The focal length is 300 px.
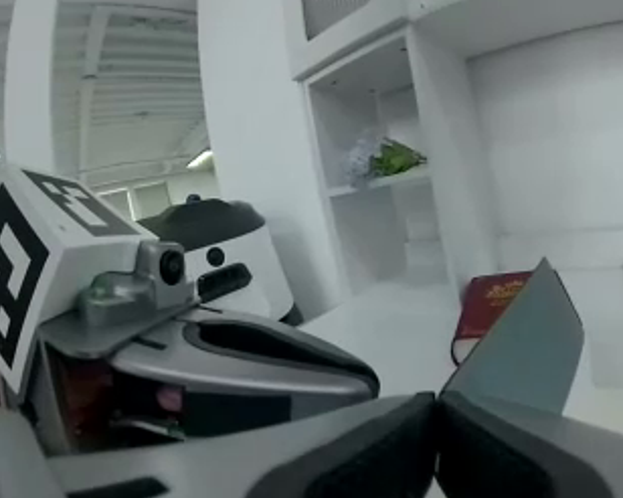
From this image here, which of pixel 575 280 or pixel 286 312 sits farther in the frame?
pixel 286 312

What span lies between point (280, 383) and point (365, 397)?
0.04m

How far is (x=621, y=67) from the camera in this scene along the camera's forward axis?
31.8cm

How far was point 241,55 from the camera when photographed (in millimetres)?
1281

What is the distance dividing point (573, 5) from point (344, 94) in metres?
0.53

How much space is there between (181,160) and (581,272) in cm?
518.3

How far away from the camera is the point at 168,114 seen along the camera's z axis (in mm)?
3844

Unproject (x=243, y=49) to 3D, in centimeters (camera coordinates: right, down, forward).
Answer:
(-34.5, -83.9, 125.9)

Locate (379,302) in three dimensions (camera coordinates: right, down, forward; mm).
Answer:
(140, 116, 645)

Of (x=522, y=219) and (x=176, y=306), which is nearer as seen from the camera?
(x=176, y=306)

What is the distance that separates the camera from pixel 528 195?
21.16 inches

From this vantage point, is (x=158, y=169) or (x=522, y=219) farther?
(x=158, y=169)

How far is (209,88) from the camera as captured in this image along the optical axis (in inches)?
63.09

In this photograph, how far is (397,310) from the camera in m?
0.58

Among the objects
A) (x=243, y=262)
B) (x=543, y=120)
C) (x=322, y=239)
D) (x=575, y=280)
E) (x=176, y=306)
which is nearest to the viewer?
(x=176, y=306)

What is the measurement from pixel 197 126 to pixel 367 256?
14.416 ft

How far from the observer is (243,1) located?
1205 mm

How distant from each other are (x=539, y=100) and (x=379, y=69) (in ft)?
1.15

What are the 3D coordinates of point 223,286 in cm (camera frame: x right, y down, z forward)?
(-25.9, 10.7, 94.5)

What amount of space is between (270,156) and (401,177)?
840 mm

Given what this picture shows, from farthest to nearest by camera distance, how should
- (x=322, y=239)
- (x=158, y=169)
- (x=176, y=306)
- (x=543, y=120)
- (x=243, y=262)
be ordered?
1. (x=158, y=169)
2. (x=322, y=239)
3. (x=243, y=262)
4. (x=543, y=120)
5. (x=176, y=306)

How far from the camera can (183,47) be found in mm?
2412

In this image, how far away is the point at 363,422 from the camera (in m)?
0.09
